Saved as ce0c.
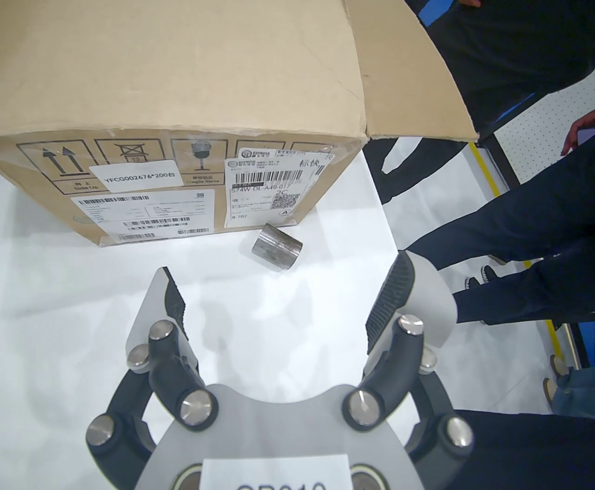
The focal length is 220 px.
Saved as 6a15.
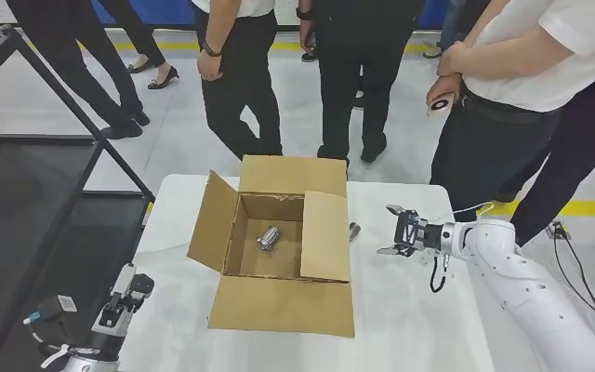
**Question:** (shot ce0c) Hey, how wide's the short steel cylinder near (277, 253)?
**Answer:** About 4.8 cm, judging by the image.

